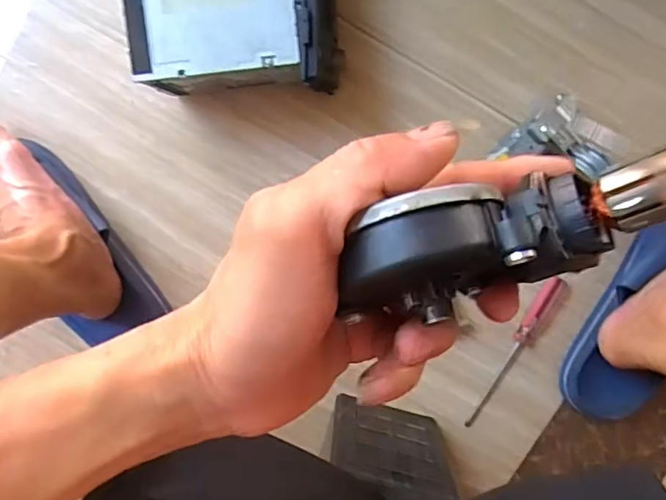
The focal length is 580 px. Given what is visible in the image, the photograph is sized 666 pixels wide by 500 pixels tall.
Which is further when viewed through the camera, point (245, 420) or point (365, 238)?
point (245, 420)

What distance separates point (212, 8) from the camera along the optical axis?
19.99 inches

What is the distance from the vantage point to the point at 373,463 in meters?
0.53

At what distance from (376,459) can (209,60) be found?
15.44 inches

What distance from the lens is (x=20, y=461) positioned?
0.19 m

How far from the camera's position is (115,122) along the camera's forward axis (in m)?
0.62

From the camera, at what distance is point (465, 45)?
619 millimetres

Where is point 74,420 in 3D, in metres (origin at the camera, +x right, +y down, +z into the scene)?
(-0.084, 0.055, 0.189)

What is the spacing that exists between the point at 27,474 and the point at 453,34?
575mm

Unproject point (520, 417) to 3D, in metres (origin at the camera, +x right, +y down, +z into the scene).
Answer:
(0.215, 0.191, 0.661)

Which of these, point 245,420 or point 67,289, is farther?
point 67,289

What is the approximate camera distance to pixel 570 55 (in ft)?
1.97

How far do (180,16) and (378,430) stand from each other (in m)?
0.44

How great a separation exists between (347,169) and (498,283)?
0.08 meters

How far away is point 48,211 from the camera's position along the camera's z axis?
0.57 meters

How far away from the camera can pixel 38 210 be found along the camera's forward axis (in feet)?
1.85

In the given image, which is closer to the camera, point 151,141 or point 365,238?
point 365,238

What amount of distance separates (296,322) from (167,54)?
0.41m

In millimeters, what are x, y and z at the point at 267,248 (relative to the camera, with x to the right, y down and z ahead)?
(-19, -1, 171)

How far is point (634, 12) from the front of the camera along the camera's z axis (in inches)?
23.76

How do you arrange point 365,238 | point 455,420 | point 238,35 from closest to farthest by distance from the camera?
1. point 365,238
2. point 238,35
3. point 455,420

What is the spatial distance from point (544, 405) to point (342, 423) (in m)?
0.24

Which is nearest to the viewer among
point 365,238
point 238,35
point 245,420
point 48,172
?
point 365,238
